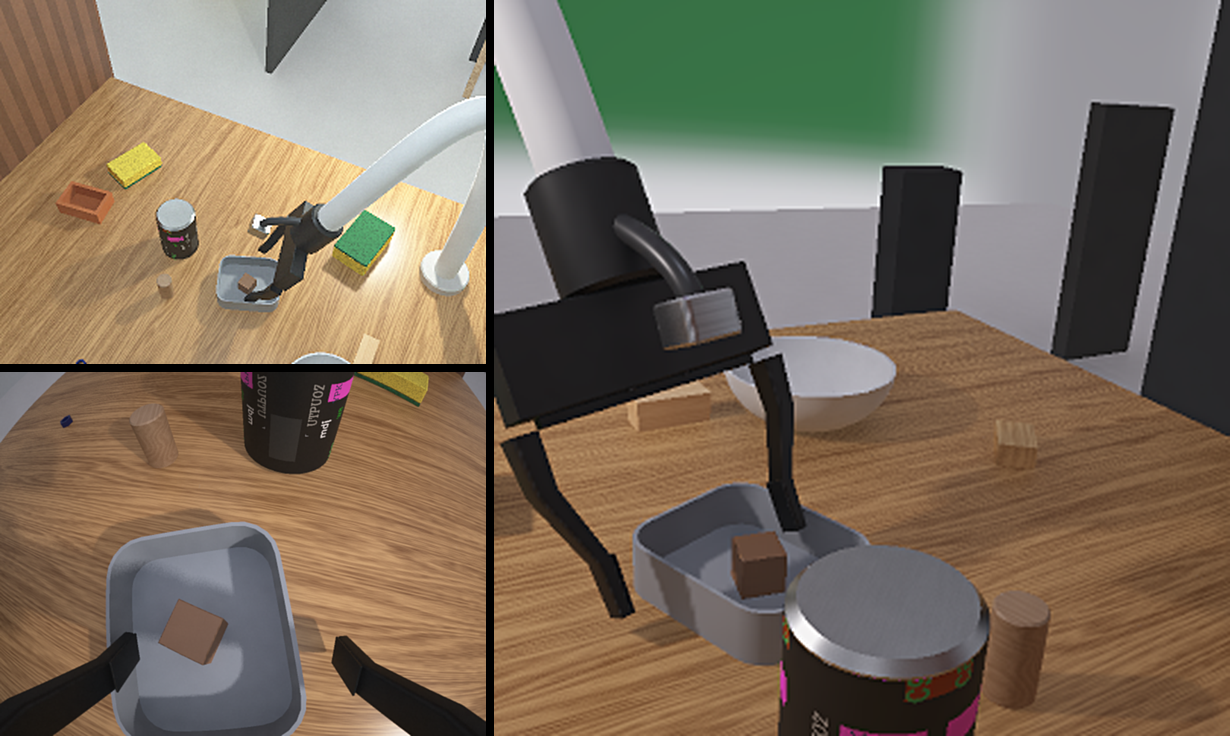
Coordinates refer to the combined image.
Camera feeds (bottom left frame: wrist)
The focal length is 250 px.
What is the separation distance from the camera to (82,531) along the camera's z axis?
6.93 inches

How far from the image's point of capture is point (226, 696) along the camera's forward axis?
12.7 centimetres

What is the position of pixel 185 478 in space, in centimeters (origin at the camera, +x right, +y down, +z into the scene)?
(-4.6, -6.0, 18.9)

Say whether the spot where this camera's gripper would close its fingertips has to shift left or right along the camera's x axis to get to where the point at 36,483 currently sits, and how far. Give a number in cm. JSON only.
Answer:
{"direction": "left", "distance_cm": 22.9}

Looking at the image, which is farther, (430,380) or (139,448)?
(430,380)

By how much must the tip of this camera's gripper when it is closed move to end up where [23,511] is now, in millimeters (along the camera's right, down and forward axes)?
(-231, -98, 68)

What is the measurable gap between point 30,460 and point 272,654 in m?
0.352

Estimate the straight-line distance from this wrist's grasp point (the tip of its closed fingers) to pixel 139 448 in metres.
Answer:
0.198

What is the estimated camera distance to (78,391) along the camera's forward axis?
28.2 cm

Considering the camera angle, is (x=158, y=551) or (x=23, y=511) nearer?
(x=158, y=551)

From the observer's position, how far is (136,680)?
0.423 ft

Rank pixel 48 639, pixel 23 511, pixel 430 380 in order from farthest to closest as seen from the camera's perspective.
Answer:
pixel 430 380 > pixel 23 511 > pixel 48 639

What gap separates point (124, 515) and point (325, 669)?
180mm

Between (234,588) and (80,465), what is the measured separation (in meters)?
0.203

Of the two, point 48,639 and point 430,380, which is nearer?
point 48,639

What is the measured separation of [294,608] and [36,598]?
0.204 m

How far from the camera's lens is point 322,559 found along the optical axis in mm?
159

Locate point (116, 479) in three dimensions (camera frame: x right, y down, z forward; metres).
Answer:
(-0.112, -0.066, 0.194)

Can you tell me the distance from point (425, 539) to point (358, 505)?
6.4 centimetres

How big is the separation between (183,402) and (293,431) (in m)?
0.161

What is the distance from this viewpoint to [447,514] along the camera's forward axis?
6.66 inches

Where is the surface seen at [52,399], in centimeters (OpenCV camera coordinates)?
(-33.8, -27.4, 28.9)

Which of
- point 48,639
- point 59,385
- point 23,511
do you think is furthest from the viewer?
point 59,385

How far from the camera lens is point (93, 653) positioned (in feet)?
0.458

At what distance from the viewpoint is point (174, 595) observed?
151mm

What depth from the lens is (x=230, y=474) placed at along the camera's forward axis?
0.619 feet
